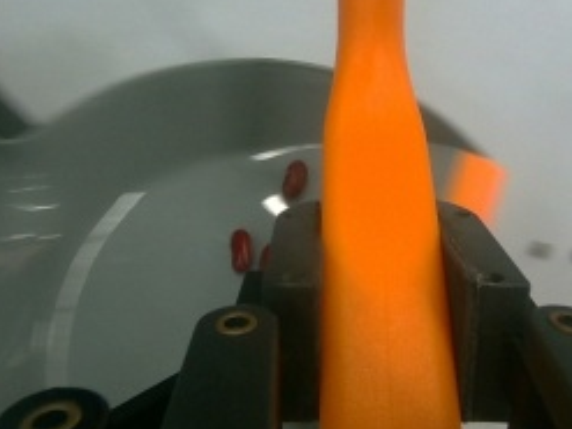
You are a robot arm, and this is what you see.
From pixel (163,10), how far is the pan at (126,251)?
A: 29.8 cm
B: 14.3 cm
C: 6.8 cm
=> B
From pixel (327,323), how far is pixel (478,24)?
A: 32.2 cm
B: 19.8 cm
=> B
From pixel (503,360), how far is pixel (70,325)?
A: 32.8 cm
B: 48.0 cm
C: 15.4 cm
D: 22.5 cm
=> C
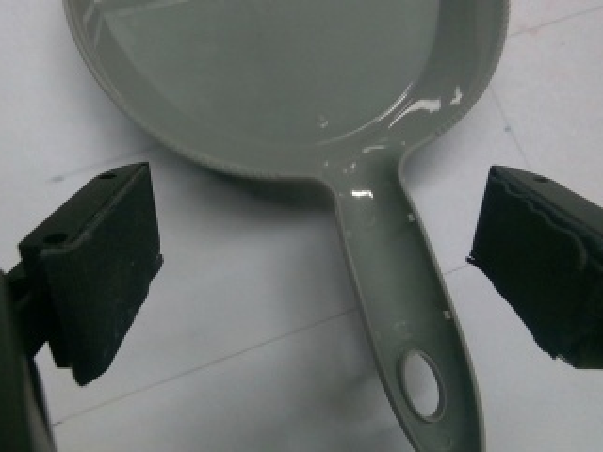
From the grey dustpan at (289,85), how far is pixel (570,23)?
A: 13.5 cm
B: 27.2 cm
C: 6.7 cm
=> A
From pixel (221,132), how far is pixel (323,225)?
A: 5.8 cm
B: 2.7 cm
=> A
From pixel (355,356), how far is pixel (149,379)?
A: 4.8 cm
B: 7.8 cm
=> B
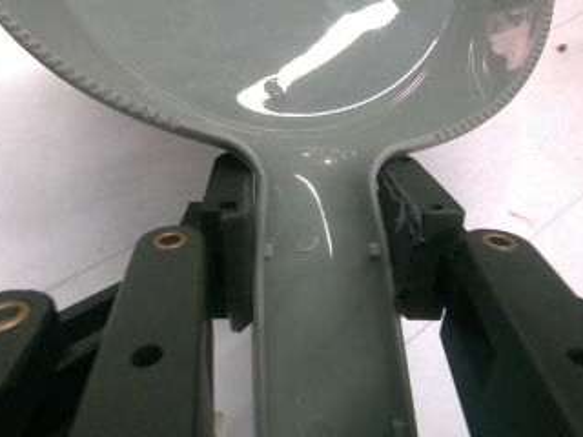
From the pan at (314,274), how far is pixel (113,164)?
A: 23.0 cm
B: 12.0 cm
C: 6.3 cm
D: 3.3 cm
=> B
From pixel (159,224), how far is pixel (274,237)?
A: 17.5 cm
B: 8.3 cm
=> B
From pixel (15,297), how far is pixel (376,392)?
A: 6.5 cm
B: 9.9 cm
C: 4.3 cm
=> A
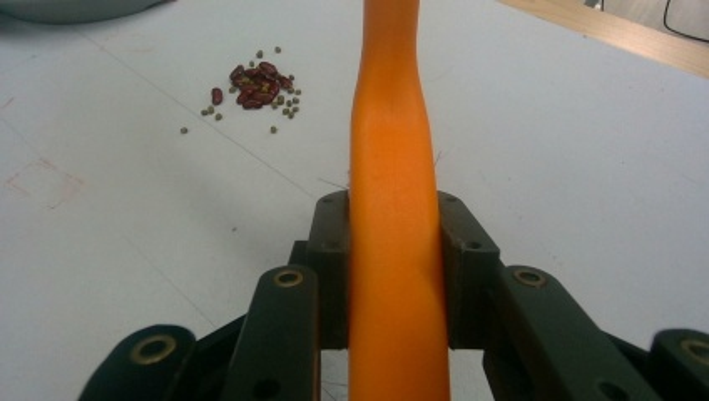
From pixel (142,156), how far is the handle at (393,208)?
A: 14.9 cm
B: 21.9 cm
=> B
From pixel (54,131), how far is pixel (204,156)?
A: 11.3 cm
B: 6.9 cm
=> A
From pixel (377,216), how far is pixel (699,182)?
A: 79.2 cm
B: 55.9 cm
C: 39.5 cm
D: 27.9 cm
=> D
